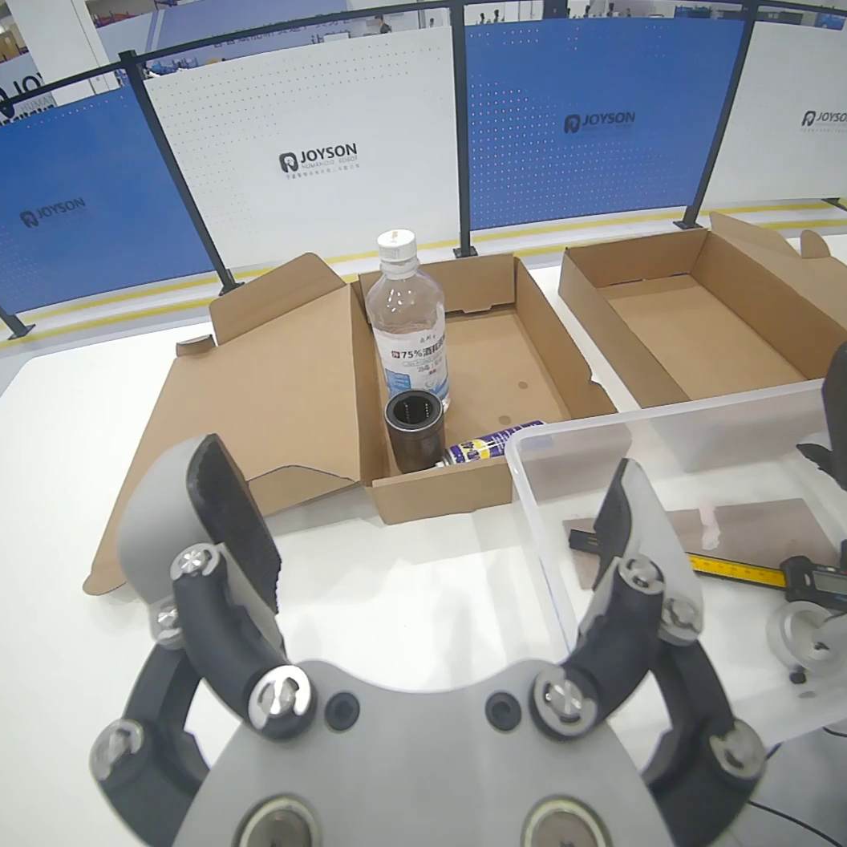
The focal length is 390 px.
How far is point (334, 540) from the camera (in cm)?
33.9
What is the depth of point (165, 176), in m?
1.898
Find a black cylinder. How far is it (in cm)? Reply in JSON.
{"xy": [415, 429], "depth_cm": 31.6}
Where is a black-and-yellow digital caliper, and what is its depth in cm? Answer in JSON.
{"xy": [728, 565], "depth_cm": 28.4}
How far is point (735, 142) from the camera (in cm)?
202.0
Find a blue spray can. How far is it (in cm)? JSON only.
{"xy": [487, 447], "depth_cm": 33.0}
